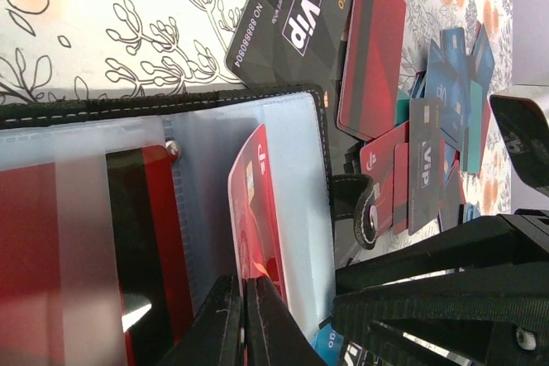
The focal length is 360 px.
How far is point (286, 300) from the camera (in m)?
0.13
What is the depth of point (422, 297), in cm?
12.8
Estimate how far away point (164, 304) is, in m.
0.10
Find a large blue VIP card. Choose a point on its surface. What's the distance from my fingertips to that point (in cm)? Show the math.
Where the fingertips would meet: pixel (244, 296), depth ≈ 9.5 cm
Large blue VIP card: pixel (441, 77), depth ≈ 26.1 cm
Ahead = object depth − fingertip depth = 26.1 − 9.5 = 16.6 cm
Right of the fingertips ≈ 14.8 cm
Down from the fingertips ≈ -10.0 cm
Total distance = √(ahead² + right² + down²) = √(16.6² + 14.8² + (-10.0)²) = 24.4 cm
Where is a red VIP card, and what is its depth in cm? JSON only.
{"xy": [376, 30], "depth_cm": 18.6}
